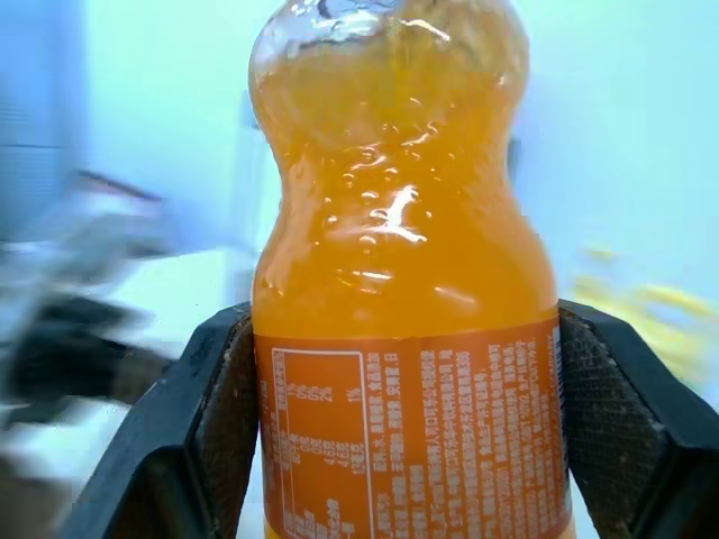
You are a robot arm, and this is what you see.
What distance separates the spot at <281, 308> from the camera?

The camera is separated from the spot at <281, 308> by 3.0 in.

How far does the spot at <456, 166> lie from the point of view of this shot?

The camera sees the spot at <456, 166> at a depth of 3.1 in.

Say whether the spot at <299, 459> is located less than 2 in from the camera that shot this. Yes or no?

No

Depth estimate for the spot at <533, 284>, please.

The range from the camera to the spot at <533, 284> is 3.0 in.

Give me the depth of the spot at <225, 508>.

The spot at <225, 508> has a depth from the camera of 2.7 in.

